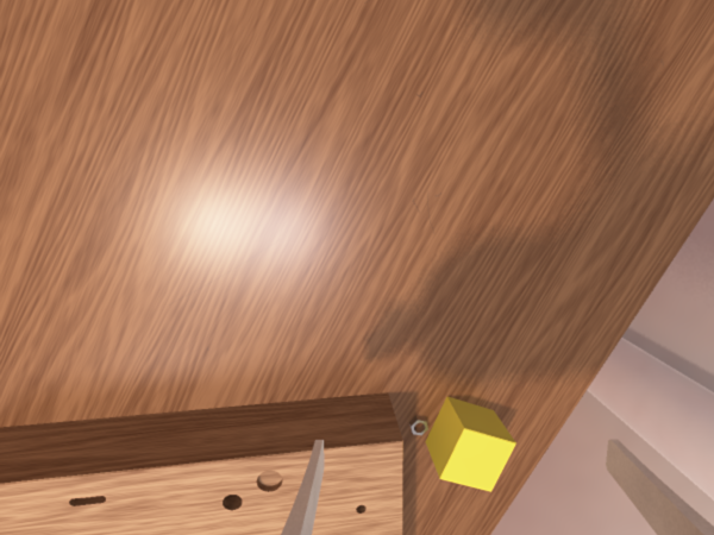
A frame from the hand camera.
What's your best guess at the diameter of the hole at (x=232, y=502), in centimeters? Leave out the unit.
1
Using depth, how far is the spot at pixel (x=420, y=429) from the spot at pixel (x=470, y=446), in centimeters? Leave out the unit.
4
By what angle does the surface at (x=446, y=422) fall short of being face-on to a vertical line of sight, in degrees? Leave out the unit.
90
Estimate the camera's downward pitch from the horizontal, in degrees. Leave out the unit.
74
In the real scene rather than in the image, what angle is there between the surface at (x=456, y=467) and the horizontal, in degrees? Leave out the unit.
0
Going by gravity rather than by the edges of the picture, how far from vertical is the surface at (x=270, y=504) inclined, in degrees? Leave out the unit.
90
